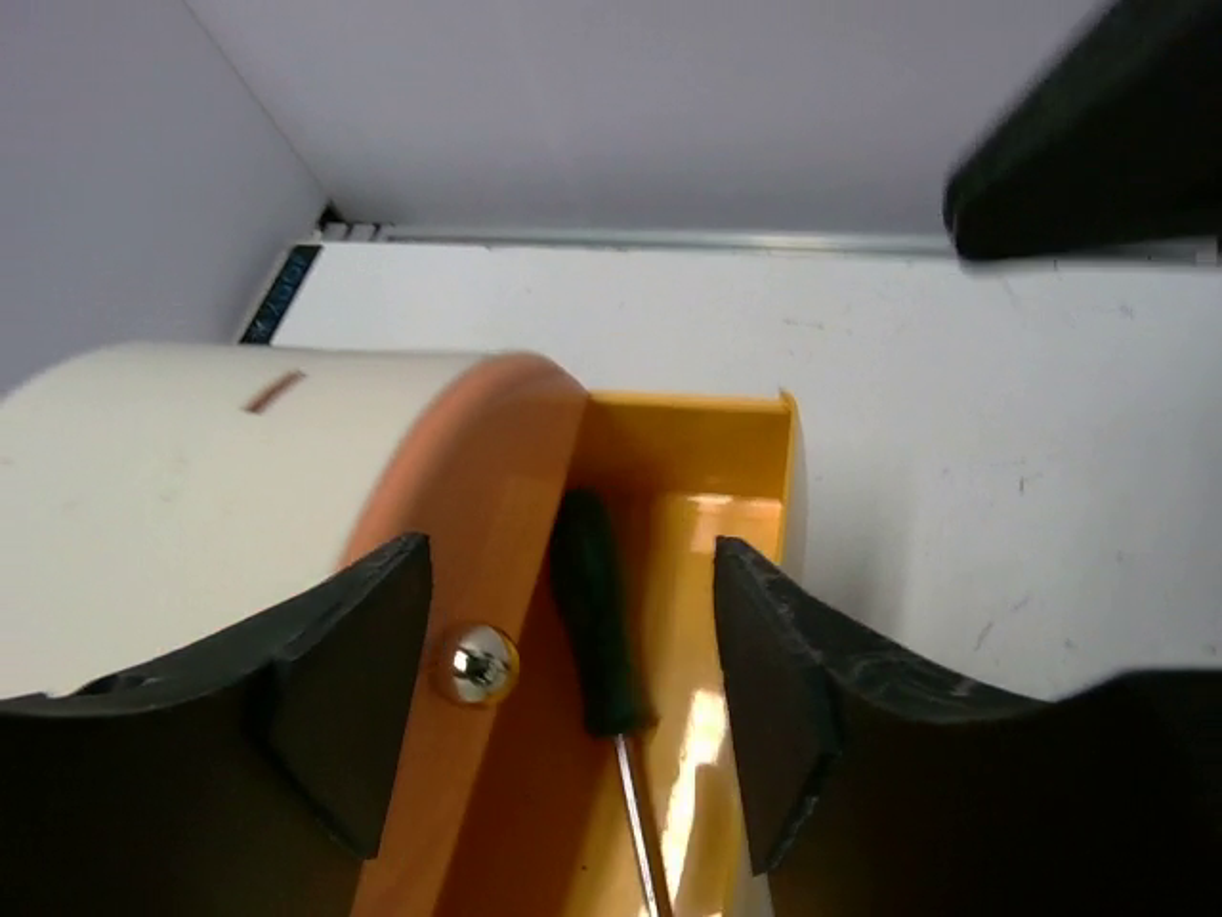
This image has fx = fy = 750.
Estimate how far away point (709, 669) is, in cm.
28.6
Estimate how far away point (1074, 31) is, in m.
0.385
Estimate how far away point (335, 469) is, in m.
0.187
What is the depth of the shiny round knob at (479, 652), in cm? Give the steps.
True size ≈ 1.9 cm
Endpoints: (479, 625), (479, 703)
Size in the image = 703 − 625 = 78 px
Depth = focal length × true size ÷ size in the image = 750 × 1.9 ÷ 78 = 18.3 cm
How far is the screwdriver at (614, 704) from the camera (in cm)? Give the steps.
True size ≈ 2.1 cm
Endpoints: (585, 710), (640, 699)
Size in the image = √((640 − 585)² + (710 − 699)²) = 56 px
Depth = focal length × true size ÷ size in the image = 750 × 2.1 ÷ 56 = 28.1 cm
